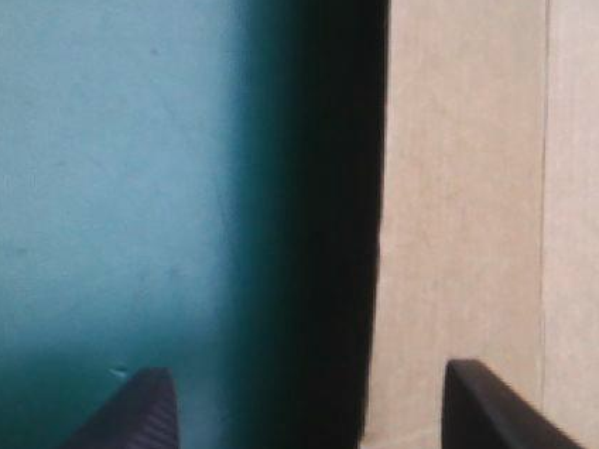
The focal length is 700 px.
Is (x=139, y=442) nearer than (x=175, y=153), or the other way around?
(x=139, y=442)

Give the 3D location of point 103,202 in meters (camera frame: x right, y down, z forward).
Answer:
(-0.041, -0.005, 0.146)

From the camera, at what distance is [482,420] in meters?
0.095

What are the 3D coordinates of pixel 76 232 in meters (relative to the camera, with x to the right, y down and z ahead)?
(-0.045, 0.002, 0.143)

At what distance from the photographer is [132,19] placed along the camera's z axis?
0.496 ft

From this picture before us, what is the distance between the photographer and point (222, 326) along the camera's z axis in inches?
6.28

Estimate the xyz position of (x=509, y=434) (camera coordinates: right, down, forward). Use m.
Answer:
(0.027, 0.027, 0.090)

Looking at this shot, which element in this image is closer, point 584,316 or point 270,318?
point 270,318

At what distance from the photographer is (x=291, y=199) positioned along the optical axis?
17.0 cm

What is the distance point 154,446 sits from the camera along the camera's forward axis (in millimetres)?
103

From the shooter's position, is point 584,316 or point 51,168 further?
point 584,316

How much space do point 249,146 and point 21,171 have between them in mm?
51

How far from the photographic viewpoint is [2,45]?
13.7 centimetres

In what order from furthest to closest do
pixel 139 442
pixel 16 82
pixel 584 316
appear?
pixel 584 316, pixel 16 82, pixel 139 442

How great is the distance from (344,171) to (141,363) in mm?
69

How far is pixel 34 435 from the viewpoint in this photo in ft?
0.450

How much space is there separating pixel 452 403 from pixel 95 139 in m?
0.088

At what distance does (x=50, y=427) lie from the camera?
0.139 metres

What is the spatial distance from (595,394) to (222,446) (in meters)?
0.141

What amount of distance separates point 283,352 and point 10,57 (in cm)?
8.8

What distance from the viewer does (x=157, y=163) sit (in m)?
0.153

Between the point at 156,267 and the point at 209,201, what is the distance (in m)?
0.020

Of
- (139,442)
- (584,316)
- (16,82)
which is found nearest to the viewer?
(139,442)
